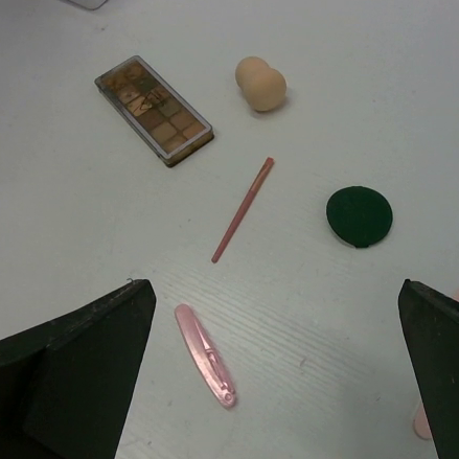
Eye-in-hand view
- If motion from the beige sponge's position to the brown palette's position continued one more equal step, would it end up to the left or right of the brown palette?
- left
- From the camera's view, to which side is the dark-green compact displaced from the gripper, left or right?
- right
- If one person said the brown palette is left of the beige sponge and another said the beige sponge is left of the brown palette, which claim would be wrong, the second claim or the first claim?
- the second claim
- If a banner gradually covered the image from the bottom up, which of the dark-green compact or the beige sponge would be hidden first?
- the dark-green compact
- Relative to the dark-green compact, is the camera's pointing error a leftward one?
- yes
